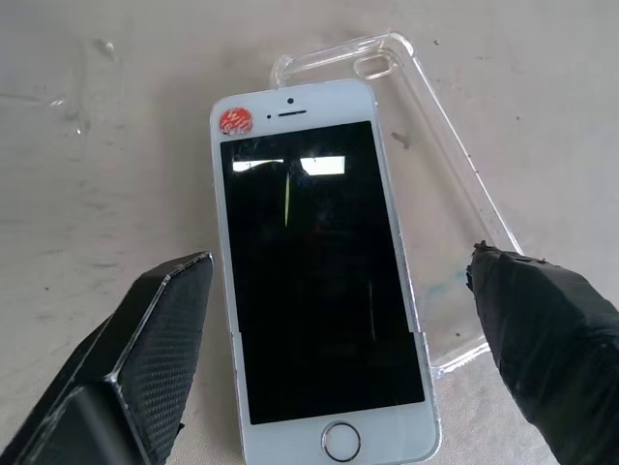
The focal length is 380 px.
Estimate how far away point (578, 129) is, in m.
0.16
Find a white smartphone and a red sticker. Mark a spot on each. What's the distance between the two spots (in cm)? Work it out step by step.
White smartphone: pixel (332, 368), depth ~ 10.7 cm
Red sticker: pixel (235, 121), depth ~ 12.9 cm
Offset across the image ~ 8.2 cm
Depth offset = 12.9 - 10.7 = 2.2 cm
Straight-line distance = sqrt(offset across the image**2 + depth offset**2) = sqrt(8.2**2 + 2.2**2) = 8.5 cm
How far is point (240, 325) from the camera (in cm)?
11.2
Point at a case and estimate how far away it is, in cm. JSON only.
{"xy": [448, 212], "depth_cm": 14.3}
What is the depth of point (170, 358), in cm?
7.2
